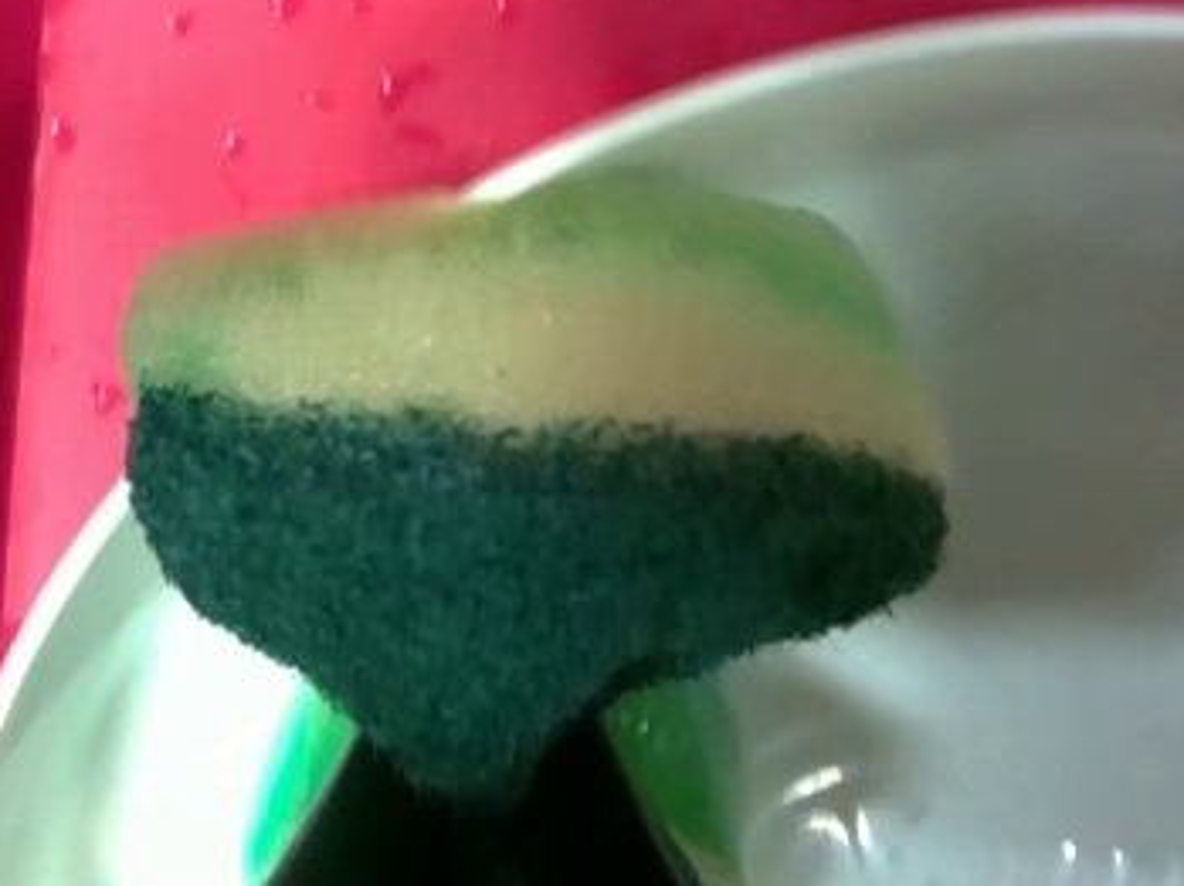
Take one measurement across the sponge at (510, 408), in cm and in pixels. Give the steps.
Physical span ≈ 3.9 cm
Edges: (401, 201), (655, 681)
Span in pixels = √((655 − 401)² + (681 − 201)²) = 543 px
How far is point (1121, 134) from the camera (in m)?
0.10
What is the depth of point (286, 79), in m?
0.10
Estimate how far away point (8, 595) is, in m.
0.11
